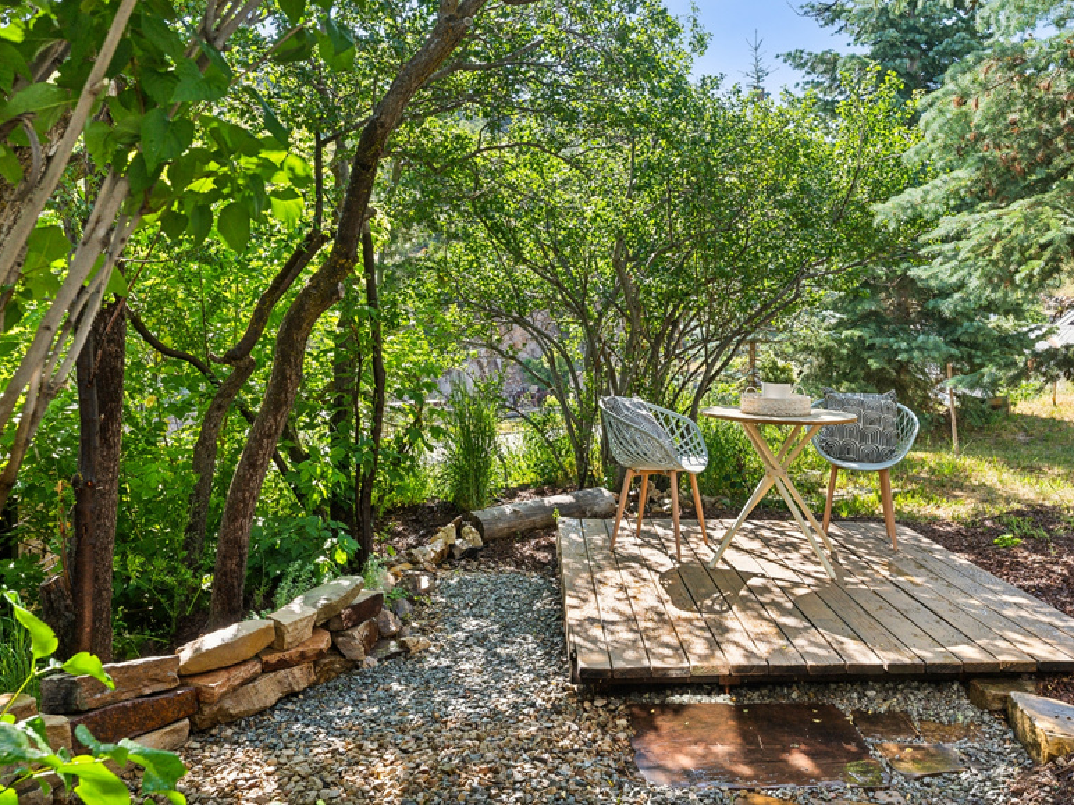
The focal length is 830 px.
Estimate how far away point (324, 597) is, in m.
3.113
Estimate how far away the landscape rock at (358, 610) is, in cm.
325.5
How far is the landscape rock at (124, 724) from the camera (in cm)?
240.4
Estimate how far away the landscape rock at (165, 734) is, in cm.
246.9
